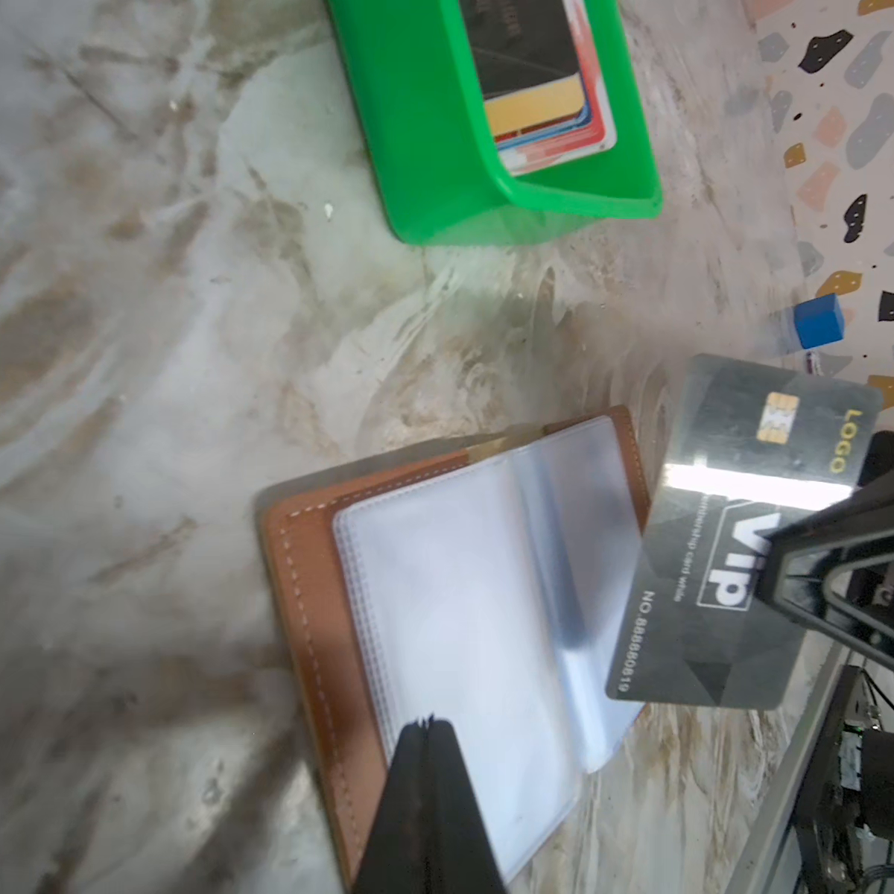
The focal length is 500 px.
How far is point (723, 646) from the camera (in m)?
0.13
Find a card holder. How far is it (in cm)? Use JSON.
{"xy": [314, 602], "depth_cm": 10.4}
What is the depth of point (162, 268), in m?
0.10
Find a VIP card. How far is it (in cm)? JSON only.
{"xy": [717, 542], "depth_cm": 12.7}
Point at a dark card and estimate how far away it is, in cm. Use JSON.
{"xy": [702, 620], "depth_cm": 13.2}
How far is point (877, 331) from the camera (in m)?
0.55
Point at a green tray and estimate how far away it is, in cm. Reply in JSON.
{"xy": [416, 153], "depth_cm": 11.9}
